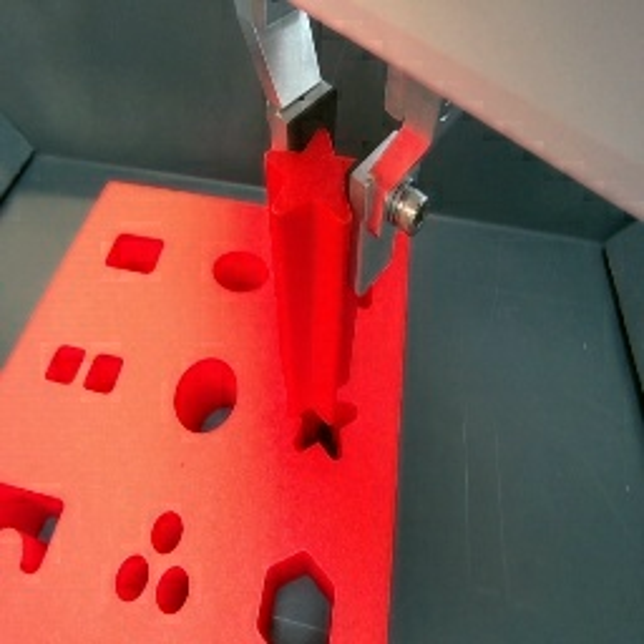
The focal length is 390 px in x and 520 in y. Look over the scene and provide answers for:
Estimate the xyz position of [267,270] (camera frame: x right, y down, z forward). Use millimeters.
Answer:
(-31, -26, 260)

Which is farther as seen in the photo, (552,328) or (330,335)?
(552,328)

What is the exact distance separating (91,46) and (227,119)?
11.5cm

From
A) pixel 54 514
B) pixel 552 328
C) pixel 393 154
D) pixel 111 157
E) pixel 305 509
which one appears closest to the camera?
pixel 393 154

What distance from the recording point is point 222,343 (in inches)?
9.22

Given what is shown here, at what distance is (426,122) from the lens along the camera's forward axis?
0.319 feet

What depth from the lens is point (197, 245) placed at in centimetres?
26.8

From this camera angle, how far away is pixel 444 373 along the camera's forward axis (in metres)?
0.283

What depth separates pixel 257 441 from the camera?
0.208 meters

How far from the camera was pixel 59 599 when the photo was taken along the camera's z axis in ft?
0.574

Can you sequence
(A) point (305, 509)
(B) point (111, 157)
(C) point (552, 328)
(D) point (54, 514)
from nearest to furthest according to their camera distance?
(A) point (305, 509), (D) point (54, 514), (C) point (552, 328), (B) point (111, 157)

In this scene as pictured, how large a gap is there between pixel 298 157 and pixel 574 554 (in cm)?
23.9

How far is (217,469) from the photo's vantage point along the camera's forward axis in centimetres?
20.1

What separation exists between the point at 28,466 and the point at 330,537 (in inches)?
6.22

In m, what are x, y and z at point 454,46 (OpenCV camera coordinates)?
(0.024, -0.035, 0.066)

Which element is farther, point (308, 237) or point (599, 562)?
point (599, 562)

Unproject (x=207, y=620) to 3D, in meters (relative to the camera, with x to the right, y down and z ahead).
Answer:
(-0.047, 0.099, 0.172)

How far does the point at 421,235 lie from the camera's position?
34.1cm

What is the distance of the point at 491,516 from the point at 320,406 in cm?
13.9

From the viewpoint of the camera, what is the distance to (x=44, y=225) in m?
0.342

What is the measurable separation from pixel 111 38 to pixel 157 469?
265 millimetres

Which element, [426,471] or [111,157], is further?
[111,157]

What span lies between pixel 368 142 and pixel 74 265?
0.231 metres
